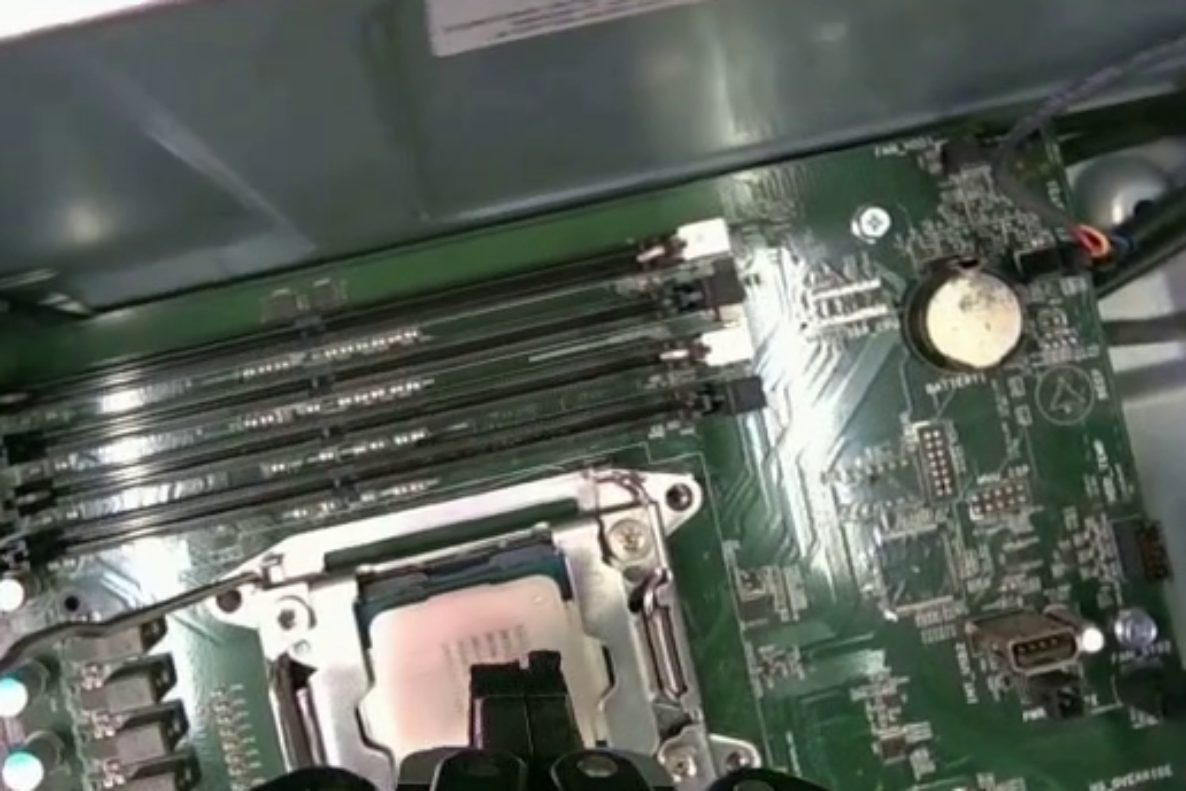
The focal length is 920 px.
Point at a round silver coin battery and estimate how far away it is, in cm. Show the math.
Position in the image: (966, 320)
Edge pixels: (931, 356), (1007, 280)
Size in pixels = √((1007 - 931)² + (356 - 280)²) = 107 px
Physical size ≈ 2.2 cm
Distance from the camera = focal length · physical size / size in pixels = 920 · 2.2 / 107 = 18.9 cm
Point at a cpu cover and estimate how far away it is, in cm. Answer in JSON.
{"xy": [644, 589], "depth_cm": 18.2}
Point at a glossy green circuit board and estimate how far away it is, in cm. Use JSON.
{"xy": [932, 520], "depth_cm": 18.9}
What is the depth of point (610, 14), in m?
0.086
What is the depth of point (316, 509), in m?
0.186
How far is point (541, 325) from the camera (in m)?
0.186
